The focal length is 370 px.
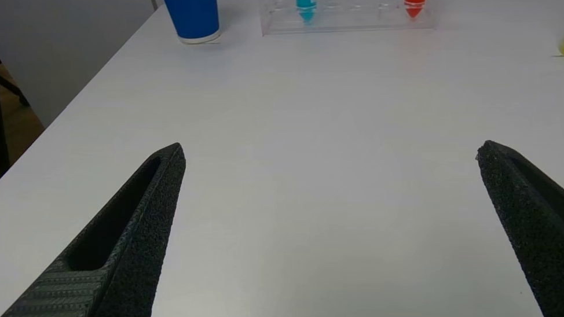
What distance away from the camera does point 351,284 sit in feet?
0.73

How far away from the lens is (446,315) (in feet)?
0.66

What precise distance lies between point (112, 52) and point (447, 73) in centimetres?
71.7

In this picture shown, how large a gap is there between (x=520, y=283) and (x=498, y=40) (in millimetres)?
344

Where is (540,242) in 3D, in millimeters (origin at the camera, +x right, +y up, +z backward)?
(61, -20, -84)

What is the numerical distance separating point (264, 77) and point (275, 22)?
0.14 metres

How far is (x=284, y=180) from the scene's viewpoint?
0.30m

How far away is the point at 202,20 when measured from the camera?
485 mm

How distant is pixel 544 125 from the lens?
1.020 feet

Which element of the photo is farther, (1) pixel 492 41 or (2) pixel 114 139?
(1) pixel 492 41

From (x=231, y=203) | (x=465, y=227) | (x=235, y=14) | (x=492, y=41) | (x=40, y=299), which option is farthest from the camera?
(x=235, y=14)

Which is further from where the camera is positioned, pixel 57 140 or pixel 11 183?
pixel 57 140

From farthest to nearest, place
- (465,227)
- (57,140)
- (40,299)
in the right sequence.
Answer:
(57,140)
(465,227)
(40,299)

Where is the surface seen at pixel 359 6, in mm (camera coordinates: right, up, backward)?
(107, 208, -506)

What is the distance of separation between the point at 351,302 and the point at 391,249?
4.6 centimetres

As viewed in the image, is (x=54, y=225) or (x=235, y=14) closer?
(x=54, y=225)

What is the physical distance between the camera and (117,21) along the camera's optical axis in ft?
2.54

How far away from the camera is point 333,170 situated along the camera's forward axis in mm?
299

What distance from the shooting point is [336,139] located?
32.8 centimetres

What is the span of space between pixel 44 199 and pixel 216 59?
0.25m

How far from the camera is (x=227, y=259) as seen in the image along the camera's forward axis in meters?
0.25

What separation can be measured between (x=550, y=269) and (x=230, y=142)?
28.5cm

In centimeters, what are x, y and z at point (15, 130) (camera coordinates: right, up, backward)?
(-121.2, 12.8, -178.0)
